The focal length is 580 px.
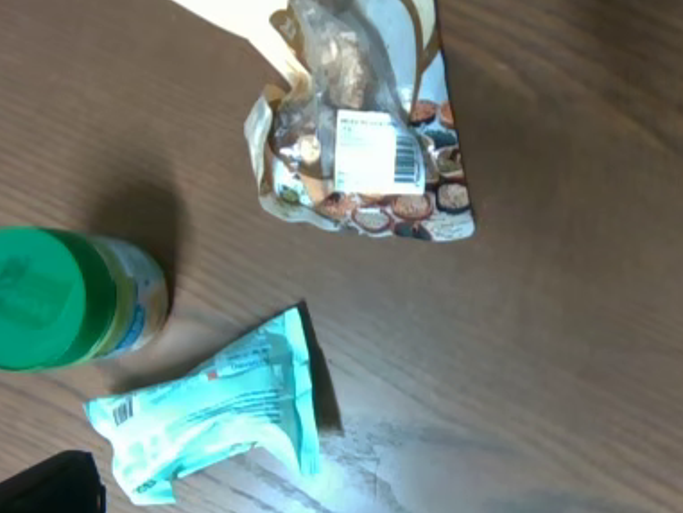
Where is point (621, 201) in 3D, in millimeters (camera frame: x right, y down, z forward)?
(151, -29, 305)

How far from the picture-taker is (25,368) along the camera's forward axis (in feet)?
0.863

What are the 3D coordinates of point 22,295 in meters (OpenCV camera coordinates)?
(-0.141, 0.017, 0.265)

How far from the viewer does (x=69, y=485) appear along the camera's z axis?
88 millimetres

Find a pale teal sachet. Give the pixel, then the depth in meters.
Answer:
(221, 426), 0.287 meters

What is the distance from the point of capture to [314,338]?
1.070 feet

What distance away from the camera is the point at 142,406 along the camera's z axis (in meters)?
0.300

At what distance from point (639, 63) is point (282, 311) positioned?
23.7 centimetres

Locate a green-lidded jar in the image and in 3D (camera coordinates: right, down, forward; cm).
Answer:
[25, 298], at (-13.9, 1.9, 26.5)

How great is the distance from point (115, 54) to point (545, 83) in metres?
0.250

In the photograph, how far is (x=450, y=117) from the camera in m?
0.316

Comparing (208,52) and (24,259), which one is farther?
(208,52)

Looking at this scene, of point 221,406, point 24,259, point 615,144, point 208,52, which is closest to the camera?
point 24,259

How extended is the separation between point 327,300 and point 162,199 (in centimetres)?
11.3

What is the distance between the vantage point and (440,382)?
12.34 inches

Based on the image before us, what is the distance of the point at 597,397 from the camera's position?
0.983 feet

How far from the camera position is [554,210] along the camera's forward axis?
1.018 ft

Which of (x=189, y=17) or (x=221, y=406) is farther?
(x=189, y=17)

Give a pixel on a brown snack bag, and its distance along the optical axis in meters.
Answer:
(357, 137), 0.296 meters

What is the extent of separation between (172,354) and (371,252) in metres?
0.129
